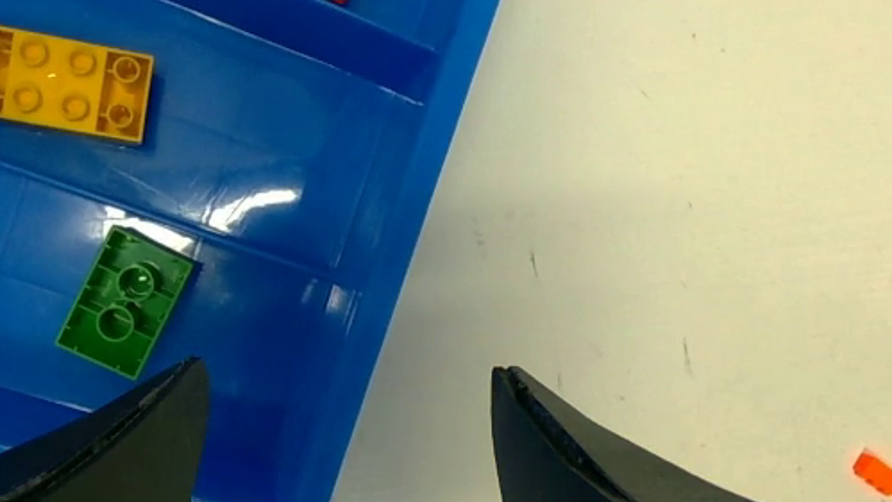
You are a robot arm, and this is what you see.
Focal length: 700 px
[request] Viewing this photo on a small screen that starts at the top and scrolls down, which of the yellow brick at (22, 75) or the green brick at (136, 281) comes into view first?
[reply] the yellow brick
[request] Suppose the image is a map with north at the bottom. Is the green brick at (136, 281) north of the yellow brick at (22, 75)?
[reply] yes
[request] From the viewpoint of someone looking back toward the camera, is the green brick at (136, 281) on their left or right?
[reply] right
